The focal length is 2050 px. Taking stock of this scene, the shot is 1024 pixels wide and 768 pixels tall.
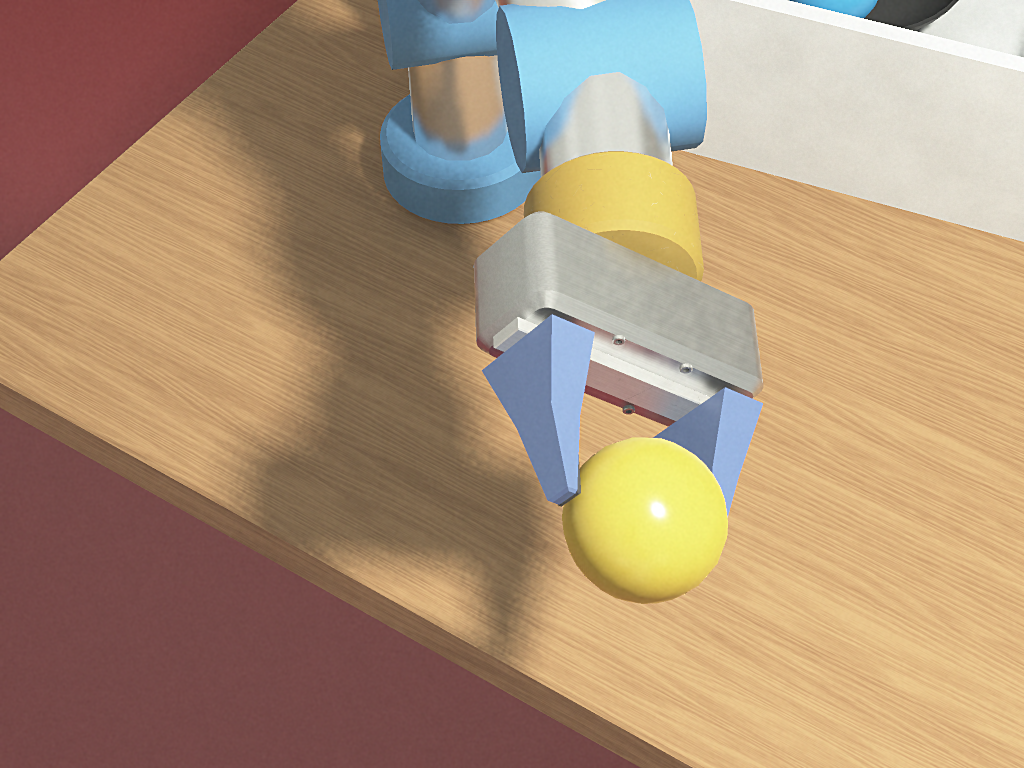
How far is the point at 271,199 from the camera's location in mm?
1208

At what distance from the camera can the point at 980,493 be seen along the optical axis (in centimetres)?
105.3

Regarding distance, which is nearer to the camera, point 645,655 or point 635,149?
point 635,149

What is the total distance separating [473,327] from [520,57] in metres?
0.306

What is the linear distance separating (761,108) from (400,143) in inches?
8.24

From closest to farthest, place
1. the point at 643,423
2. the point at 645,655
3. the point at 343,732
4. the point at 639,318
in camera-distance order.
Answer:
1. the point at 639,318
2. the point at 645,655
3. the point at 643,423
4. the point at 343,732

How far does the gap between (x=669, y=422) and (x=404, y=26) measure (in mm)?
349

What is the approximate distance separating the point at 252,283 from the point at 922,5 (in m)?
0.465

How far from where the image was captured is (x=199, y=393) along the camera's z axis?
111.0 cm

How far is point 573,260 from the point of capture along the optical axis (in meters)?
0.777

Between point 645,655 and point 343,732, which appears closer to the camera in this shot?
point 645,655

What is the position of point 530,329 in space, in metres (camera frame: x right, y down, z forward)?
(0.007, -0.020, 0.766)

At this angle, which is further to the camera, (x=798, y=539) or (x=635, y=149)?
(x=798, y=539)

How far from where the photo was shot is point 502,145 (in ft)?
3.879

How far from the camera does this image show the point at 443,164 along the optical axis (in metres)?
1.173

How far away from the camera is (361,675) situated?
204.6 centimetres

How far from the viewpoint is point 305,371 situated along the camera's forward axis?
3.671 feet

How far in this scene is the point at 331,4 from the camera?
1.326m

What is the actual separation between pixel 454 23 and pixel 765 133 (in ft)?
0.688

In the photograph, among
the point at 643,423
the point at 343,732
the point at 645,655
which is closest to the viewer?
the point at 645,655

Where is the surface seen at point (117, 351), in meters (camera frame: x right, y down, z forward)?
(-0.218, -0.018, 1.132)

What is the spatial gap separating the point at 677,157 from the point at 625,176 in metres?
0.420

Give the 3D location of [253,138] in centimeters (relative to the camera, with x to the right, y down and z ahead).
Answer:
(-15.7, -14.9, 124.3)
